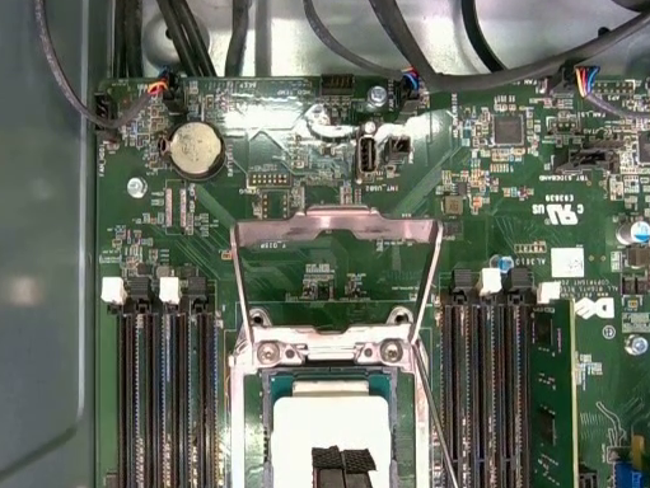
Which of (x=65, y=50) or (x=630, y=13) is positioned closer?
(x=65, y=50)

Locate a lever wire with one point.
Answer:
(438,426)

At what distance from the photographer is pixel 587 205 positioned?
7.95 inches

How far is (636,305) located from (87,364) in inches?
8.42

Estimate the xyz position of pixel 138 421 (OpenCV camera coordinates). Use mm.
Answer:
(-72, 68, 187)

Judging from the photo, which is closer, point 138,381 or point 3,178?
point 3,178

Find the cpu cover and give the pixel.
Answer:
(336, 228)

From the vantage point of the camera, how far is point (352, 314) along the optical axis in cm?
19.4

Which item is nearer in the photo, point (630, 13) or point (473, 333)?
point (473, 333)

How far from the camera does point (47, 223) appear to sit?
0.163m

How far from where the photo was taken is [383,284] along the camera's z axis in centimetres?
19.6

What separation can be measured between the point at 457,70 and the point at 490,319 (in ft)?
0.348

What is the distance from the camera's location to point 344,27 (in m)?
0.219

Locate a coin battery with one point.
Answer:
(193,149)

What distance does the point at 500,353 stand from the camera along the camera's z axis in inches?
7.52

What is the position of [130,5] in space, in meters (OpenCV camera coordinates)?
(-0.083, -0.102, 0.217)

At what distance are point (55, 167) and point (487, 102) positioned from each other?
0.535 ft

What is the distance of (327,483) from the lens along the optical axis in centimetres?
12.9

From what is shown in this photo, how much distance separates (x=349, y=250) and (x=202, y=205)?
0.060 metres

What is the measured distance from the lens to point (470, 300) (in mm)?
190
